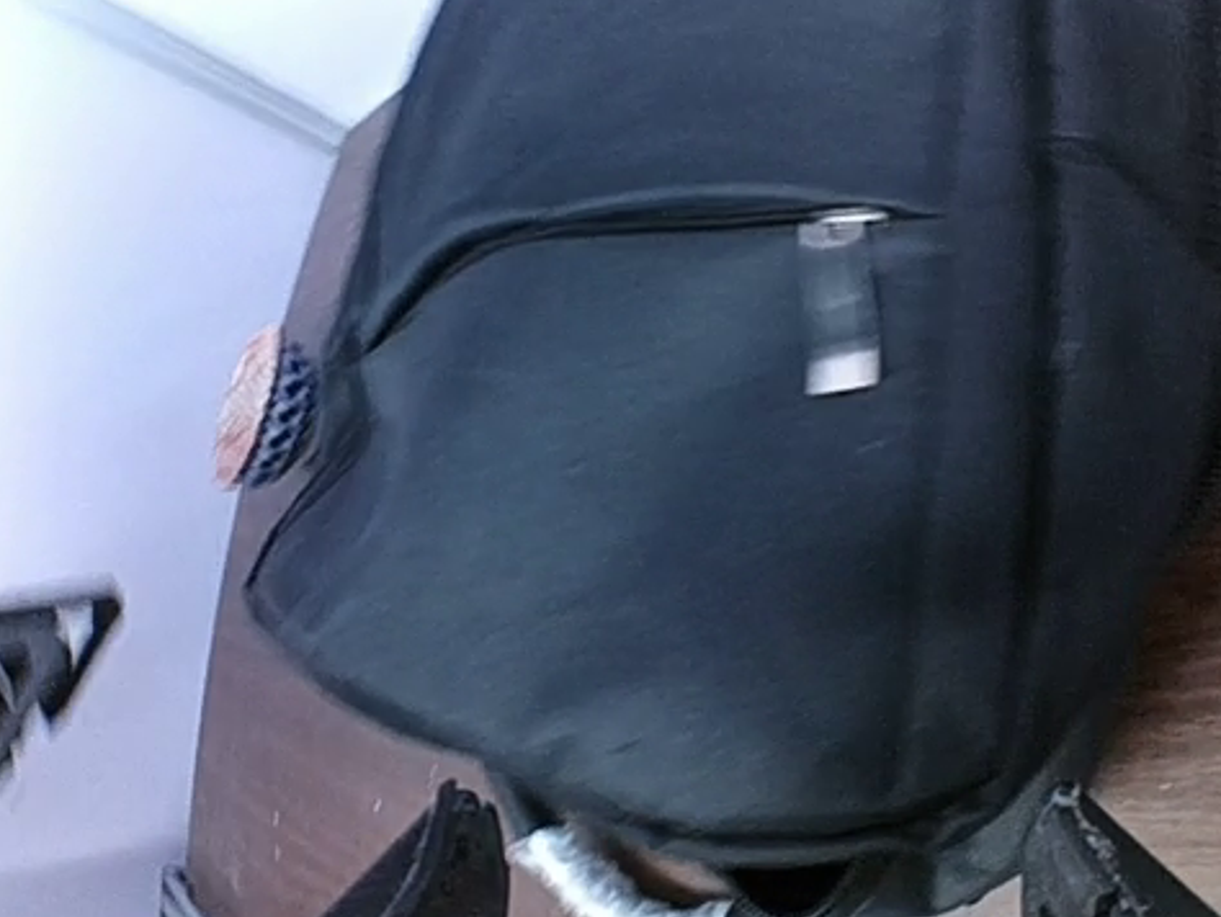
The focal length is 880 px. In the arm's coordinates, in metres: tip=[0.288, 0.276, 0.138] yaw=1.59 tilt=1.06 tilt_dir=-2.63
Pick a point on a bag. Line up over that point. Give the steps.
Bag: at (768, 415)
Spot straight below the gripper: (917, 819)
Gap right in the image ≈ -0.011 m
Gap up in the image ≈ 0.062 m
Image right, in the arm's axes = (cos(yaw), sin(yaw)) = (cos(1.59), sin(1.59)) = (-0.019, 1.000)
Image up, in the arm's axes = (-sin(yaw), cos(yaw)) = (-1.000, -0.019)
Move = gap right × image right + gap up × image up = -0.011 × (-0.019, 1.000) + 0.062 × (-1.000, -0.019) = (-0.062, -0.012) m
New position = tip + move = (0.288, 0.276) + (-0.062, -0.012) = (0.226, 0.264) m
Length of the move = √((-0.062)² + (-0.012)²) = 0.063 m
Lined up already (within 0.02 m)? 0.063 ≥ 0.02, so no
